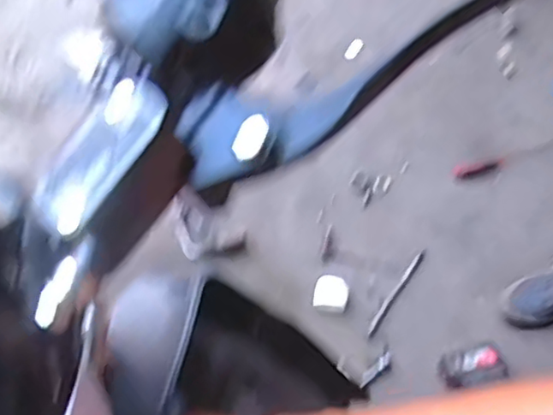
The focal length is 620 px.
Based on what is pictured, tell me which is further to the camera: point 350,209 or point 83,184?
point 350,209

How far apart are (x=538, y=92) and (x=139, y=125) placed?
151.6cm

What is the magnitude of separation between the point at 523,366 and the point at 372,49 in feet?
2.908

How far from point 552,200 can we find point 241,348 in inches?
45.38

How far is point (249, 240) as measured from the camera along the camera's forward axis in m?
1.326

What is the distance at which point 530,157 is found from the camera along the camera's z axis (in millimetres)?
1423

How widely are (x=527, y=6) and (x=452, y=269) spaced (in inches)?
29.59

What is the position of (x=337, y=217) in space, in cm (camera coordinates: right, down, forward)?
(13.6, 2.4, 140.0)

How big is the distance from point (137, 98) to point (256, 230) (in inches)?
44.56

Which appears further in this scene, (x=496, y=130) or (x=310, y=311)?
(x=496, y=130)

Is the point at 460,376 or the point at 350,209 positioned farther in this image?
the point at 350,209

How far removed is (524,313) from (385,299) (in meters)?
0.275

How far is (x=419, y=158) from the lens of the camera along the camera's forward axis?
1.491m

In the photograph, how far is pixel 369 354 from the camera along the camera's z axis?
50.14 inches

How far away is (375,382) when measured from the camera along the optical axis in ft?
4.052

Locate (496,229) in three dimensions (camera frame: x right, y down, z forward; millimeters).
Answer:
(488, 50, 1401)

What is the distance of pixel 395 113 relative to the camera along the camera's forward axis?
4.930 feet

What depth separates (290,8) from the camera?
5.456ft

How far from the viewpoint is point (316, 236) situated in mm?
1368

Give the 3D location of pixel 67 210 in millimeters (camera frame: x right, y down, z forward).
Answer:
(-67, 1, 198)

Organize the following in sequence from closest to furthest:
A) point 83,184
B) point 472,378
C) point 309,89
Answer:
1. point 83,184
2. point 472,378
3. point 309,89

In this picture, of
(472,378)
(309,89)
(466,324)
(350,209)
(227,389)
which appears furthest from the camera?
(309,89)

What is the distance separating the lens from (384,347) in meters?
1.276
